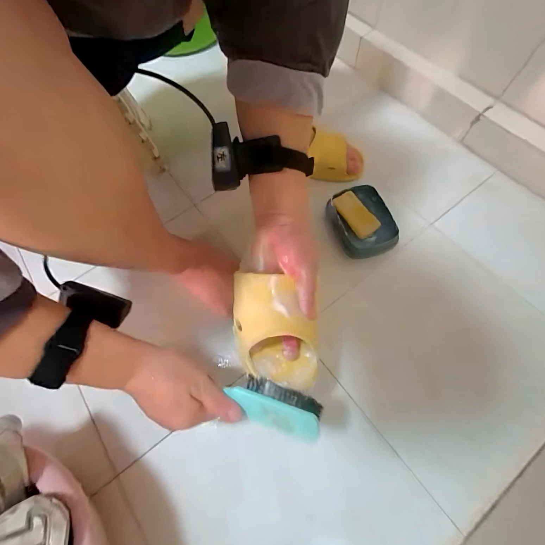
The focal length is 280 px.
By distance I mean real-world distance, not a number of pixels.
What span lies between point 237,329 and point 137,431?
266 mm

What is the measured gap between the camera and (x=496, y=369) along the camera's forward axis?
466 millimetres

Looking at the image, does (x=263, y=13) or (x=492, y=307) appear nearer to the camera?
(x=263, y=13)

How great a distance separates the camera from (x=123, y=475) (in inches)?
15.24

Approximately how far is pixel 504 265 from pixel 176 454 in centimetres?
75.0

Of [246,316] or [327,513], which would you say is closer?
[246,316]

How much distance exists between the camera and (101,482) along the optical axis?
0.38 metres

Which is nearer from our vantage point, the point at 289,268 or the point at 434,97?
the point at 289,268

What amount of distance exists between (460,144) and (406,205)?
0.657 ft

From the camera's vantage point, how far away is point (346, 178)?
562 millimetres

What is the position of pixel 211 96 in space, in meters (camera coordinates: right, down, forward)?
(-0.179, -0.517, 0.811)

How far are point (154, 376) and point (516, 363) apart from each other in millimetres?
562

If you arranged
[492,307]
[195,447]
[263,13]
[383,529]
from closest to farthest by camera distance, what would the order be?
1. [263,13]
2. [383,529]
3. [195,447]
4. [492,307]

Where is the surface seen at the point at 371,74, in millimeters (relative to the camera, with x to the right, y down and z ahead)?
(255, -507, 706)

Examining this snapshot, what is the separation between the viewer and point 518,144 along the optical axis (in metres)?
0.59

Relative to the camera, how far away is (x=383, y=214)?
0.51 m

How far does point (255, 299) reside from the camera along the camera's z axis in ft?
1.02

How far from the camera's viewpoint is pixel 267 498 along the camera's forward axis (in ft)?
1.36

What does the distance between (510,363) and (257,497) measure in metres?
0.47

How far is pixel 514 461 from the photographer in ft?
1.23

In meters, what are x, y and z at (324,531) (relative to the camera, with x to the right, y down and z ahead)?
(0.072, 0.358, 0.382)

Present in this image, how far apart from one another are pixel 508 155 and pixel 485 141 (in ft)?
0.18

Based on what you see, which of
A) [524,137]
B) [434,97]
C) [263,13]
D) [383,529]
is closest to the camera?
[263,13]
